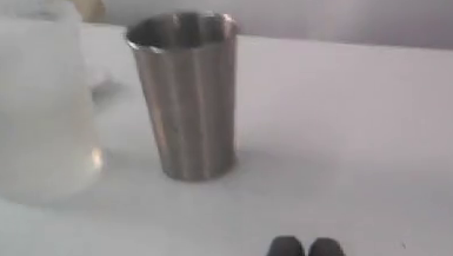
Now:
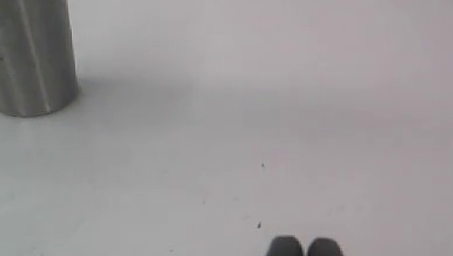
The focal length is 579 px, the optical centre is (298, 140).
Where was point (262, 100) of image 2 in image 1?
[404, 182]
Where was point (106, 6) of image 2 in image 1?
[262, 83]
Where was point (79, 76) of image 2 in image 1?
[238, 147]
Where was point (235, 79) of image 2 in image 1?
[378, 159]
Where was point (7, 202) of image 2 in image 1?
out of view
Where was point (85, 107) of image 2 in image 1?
[240, 177]
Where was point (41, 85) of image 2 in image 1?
[206, 155]
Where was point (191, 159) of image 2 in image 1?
[332, 236]
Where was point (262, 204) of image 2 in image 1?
out of view
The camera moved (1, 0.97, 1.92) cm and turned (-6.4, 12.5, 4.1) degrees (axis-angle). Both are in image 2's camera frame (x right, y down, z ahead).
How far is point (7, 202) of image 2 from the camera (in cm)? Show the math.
In image 1: out of view, so can't triangulate
Depth by eye: about 35.6 cm
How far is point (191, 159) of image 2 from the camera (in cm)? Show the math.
In image 1: (332, 236)
Lens distortion: small
With the camera's turn undone = (332, 236) rotated by (6.4, -12.5, -4.1) degrees = (210, 173)
Shift in x = 210 - 191 = 19 px
Pixels from centre = 210 - 298 = -88 px
Depth = (focal length * move right - pixels from centre * move ahead) / shift = (579 * 1 - (-88) * 1.92) / 19 = (579 - (-168.96)) / 19 = 747.96 / 19 = 39.4 cm
